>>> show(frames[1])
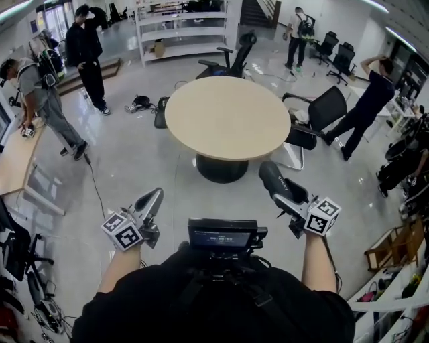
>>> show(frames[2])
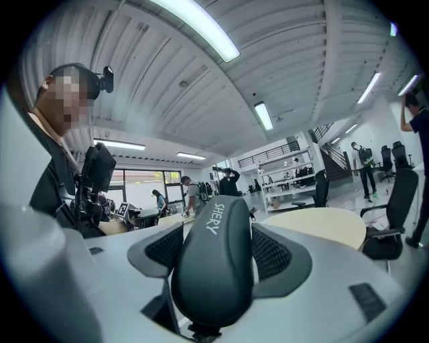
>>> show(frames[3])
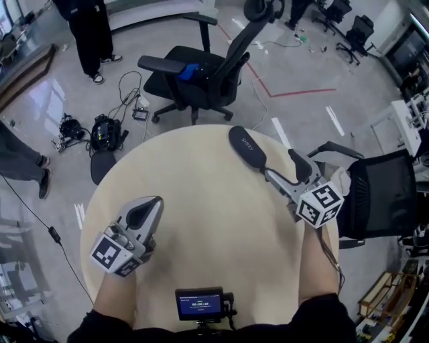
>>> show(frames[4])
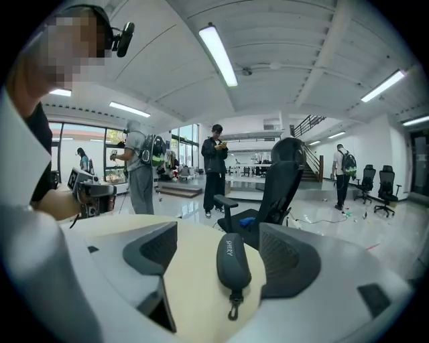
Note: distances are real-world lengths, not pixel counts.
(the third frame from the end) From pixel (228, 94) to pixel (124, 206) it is 2.20 m.
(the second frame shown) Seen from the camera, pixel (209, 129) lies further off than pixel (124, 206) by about 2.32 m.
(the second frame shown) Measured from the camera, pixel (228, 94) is 1.64 m away.
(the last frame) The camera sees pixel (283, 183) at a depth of 0.53 m.
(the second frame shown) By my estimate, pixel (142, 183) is 3.54 m from the camera.
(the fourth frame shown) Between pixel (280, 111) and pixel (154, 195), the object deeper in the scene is pixel (154, 195).
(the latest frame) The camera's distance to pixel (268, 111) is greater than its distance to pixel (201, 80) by 0.87 m.
